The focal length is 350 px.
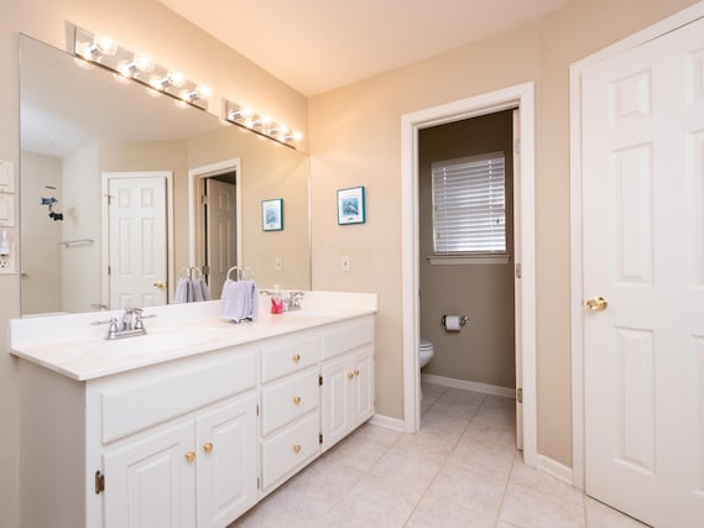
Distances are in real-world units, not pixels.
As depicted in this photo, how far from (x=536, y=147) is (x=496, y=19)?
0.72 m

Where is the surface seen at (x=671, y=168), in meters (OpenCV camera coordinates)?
(1.26, -0.38, 1.46)

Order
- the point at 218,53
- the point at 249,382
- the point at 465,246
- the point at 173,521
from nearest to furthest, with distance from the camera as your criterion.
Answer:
the point at 173,521 → the point at 249,382 → the point at 218,53 → the point at 465,246

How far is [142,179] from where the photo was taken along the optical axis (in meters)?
1.71

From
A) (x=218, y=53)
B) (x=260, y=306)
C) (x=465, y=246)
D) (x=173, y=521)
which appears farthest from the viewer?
(x=465, y=246)

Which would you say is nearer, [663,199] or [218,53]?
[663,199]

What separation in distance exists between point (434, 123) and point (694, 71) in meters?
1.18

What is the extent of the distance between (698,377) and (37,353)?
2396 mm

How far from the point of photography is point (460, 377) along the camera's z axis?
318 cm

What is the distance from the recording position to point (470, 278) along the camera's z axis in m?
3.11

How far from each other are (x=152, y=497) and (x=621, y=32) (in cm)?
258

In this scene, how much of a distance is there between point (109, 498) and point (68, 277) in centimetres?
88

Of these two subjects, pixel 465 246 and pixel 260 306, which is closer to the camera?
pixel 260 306

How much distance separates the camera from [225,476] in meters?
1.34

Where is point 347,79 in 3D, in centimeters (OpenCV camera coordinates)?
(-4, -130, 250)

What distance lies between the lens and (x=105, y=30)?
59.3 inches

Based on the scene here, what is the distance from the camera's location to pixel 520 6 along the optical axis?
1837 mm

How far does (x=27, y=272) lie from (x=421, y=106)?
2.20 m

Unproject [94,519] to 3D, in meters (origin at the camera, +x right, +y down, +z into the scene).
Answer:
(-0.74, 0.73, 0.98)

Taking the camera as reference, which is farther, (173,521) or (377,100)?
(377,100)

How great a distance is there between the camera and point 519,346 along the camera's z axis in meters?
2.05

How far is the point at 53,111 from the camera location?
4.51ft

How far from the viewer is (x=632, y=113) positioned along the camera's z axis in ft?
5.16
